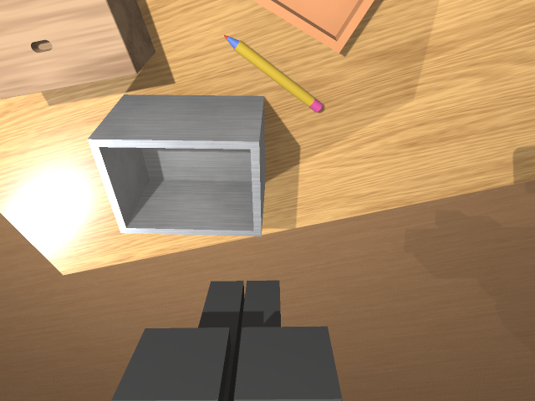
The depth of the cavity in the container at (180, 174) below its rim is 6.9 cm.
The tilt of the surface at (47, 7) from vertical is 90°.
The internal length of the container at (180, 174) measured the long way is 10.7 cm.
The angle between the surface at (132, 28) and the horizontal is 90°.
